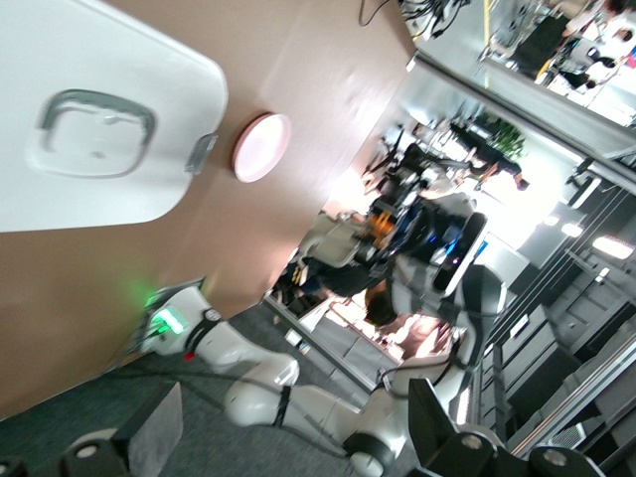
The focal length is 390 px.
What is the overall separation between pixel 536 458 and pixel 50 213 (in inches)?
18.77

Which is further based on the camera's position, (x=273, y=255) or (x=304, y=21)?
(x=273, y=255)

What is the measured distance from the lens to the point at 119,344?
990 mm

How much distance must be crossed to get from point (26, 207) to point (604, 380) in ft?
5.072

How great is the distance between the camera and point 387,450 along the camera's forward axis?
0.679 metres

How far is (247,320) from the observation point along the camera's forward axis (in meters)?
1.640

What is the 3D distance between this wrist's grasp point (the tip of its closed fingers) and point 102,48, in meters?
0.361

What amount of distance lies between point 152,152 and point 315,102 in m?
0.656

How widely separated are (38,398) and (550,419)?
4.885 ft

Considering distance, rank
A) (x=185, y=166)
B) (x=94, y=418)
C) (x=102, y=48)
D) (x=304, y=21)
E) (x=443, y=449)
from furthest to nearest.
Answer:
(x=94, y=418) → (x=304, y=21) → (x=185, y=166) → (x=102, y=48) → (x=443, y=449)

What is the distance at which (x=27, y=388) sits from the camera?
0.795 metres

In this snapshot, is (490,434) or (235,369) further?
(235,369)

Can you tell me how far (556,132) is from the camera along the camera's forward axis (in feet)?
4.063

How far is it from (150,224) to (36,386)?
1.404ft

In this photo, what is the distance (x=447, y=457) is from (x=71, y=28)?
15.91 inches

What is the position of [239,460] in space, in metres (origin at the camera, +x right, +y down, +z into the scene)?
(-0.224, 0.601, 1.055)

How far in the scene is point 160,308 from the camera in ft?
3.281

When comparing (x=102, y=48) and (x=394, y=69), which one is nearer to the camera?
(x=102, y=48)

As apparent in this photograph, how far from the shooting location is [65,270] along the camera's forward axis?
68.6cm

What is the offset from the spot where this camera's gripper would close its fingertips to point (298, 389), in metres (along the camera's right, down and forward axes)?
(-0.038, 0.251, 0.658)

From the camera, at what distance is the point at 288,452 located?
1.172 metres

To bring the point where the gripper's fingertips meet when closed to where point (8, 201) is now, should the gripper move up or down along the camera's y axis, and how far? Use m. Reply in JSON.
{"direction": "up", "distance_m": 0.102}

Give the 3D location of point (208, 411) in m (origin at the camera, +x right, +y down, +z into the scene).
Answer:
(-0.332, 0.496, 1.124)

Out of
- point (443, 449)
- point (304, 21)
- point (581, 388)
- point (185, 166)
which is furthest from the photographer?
point (581, 388)

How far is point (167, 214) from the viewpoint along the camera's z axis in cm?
82.6

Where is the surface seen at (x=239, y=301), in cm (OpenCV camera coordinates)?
(-32.0, 23.1, 151.7)

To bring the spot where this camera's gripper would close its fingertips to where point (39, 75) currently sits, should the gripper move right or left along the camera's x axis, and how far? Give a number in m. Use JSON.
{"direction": "left", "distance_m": 0.228}
